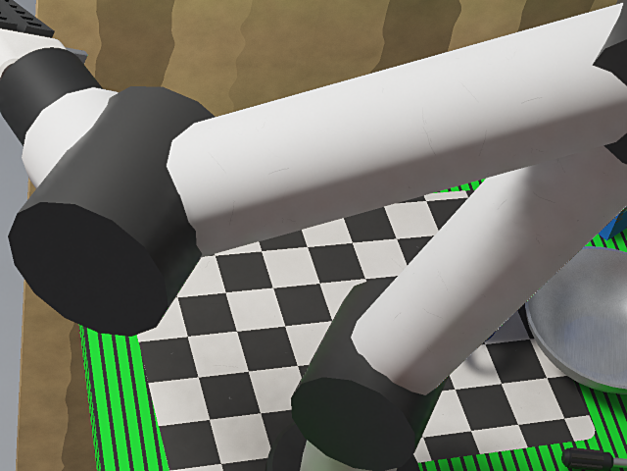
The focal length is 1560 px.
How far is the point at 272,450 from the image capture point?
1243 mm

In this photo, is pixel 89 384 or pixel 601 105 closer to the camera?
pixel 601 105

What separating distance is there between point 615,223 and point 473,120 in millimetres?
698

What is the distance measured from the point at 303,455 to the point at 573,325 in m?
0.325

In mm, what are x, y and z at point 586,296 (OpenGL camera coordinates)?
(252, -57, -1443)

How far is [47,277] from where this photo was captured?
0.851 metres

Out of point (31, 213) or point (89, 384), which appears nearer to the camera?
point (31, 213)

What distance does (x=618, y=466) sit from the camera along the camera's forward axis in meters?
1.321

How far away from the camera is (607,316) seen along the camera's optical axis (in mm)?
1439

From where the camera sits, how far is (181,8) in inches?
62.50

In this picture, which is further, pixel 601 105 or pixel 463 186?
pixel 463 186

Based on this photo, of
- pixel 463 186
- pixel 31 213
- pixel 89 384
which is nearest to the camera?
pixel 31 213

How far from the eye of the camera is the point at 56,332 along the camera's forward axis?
1943 millimetres

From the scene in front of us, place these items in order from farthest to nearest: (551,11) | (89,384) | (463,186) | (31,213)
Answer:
1. (551,11)
2. (463,186)
3. (89,384)
4. (31,213)

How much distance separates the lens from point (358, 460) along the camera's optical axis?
3.721 feet

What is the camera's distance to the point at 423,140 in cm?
82.9

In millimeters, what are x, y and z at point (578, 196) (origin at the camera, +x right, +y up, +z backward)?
(155, 23, -910)

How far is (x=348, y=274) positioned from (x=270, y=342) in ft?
0.371

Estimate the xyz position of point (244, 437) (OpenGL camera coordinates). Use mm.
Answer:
(-57, -166, -1288)

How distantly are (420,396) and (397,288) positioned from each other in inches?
3.56

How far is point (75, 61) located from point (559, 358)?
1.890 ft

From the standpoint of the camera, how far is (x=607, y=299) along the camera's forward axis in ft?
4.742

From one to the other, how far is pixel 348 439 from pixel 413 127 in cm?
35.9
